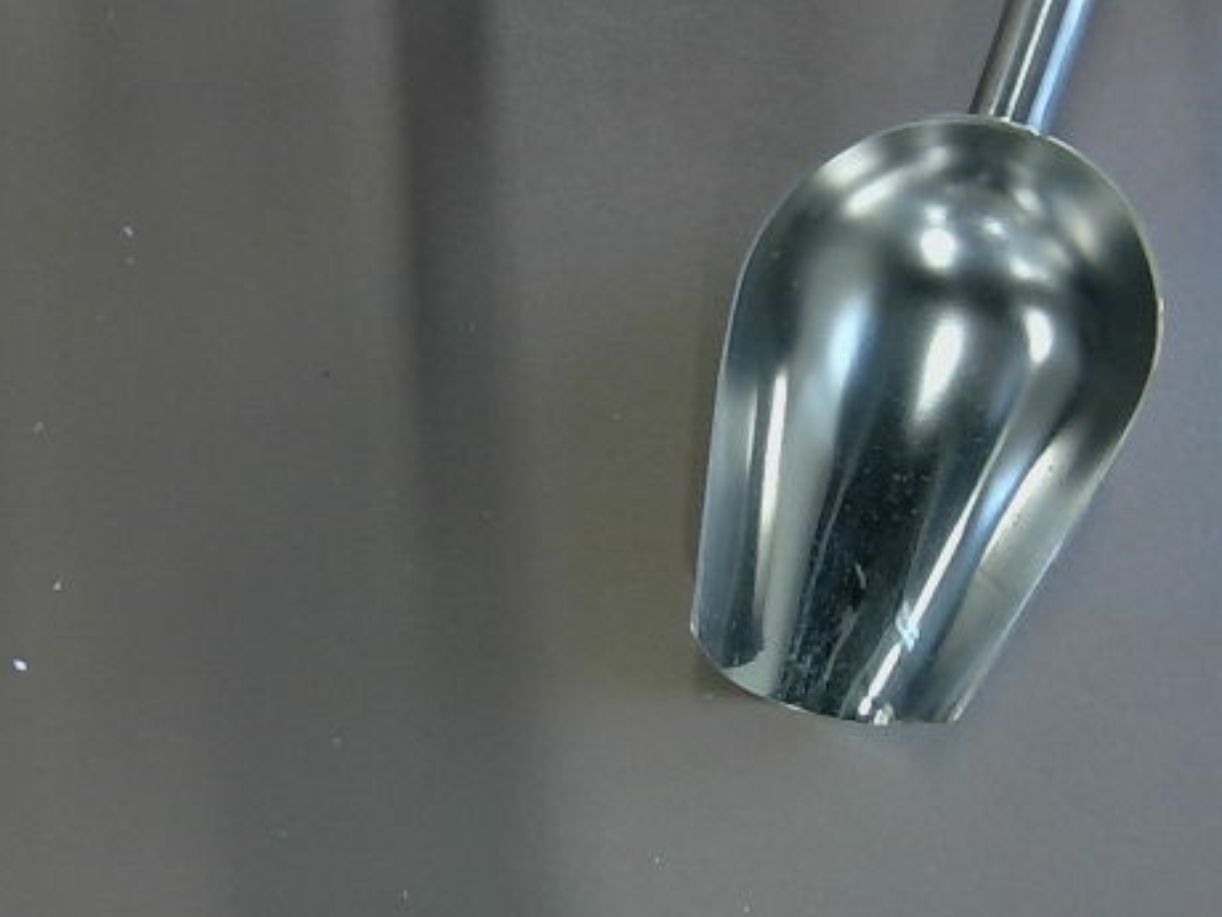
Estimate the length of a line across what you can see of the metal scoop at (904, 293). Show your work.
Physical span: about 9.4 cm
Edge pixels: (754, 243), (1148, 374)
Span in pixels = sqrt((1148 - 754)^2 + (374 - 243)^2) = 415 px
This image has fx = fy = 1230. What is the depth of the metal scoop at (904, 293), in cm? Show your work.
Depth = focal length * physical span / span in pixels = 1230 * 9.4 / 415 = 27.9 cm
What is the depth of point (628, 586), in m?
0.326
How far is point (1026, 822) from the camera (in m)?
0.323
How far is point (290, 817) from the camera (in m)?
0.328
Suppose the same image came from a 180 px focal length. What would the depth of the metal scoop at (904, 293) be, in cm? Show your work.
Depth = focal length * physical span / span in pixels = 180 * 9.4 / 415 = 4.1 cm
